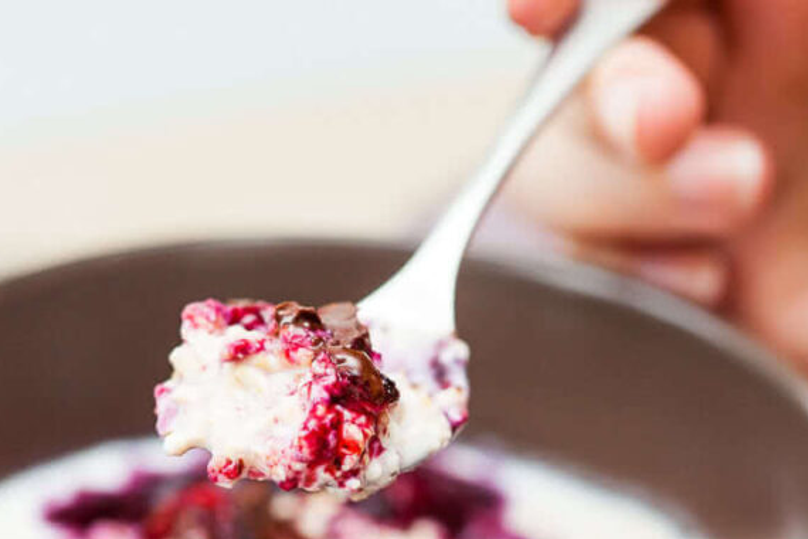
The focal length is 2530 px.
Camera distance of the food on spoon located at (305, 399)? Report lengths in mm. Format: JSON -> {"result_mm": 343}
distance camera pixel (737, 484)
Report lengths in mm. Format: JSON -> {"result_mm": 433}
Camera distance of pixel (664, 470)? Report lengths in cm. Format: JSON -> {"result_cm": 44.7}
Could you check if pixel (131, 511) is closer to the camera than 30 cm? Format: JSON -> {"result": false}
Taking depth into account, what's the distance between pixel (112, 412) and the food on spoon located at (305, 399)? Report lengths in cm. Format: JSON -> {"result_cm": 11.8}
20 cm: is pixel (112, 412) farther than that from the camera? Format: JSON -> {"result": true}
